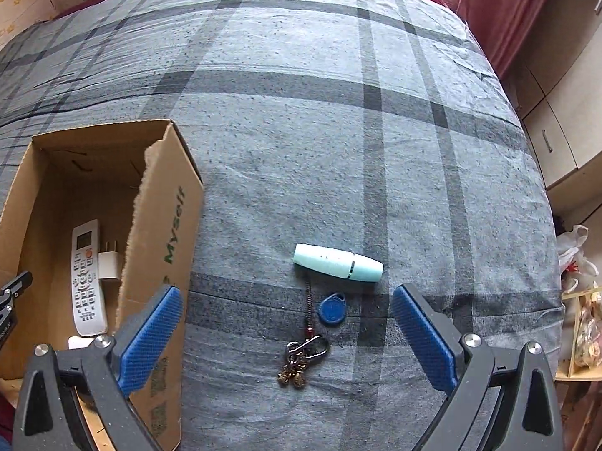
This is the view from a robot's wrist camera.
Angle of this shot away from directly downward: 18°
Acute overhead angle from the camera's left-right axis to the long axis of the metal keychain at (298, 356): 76°
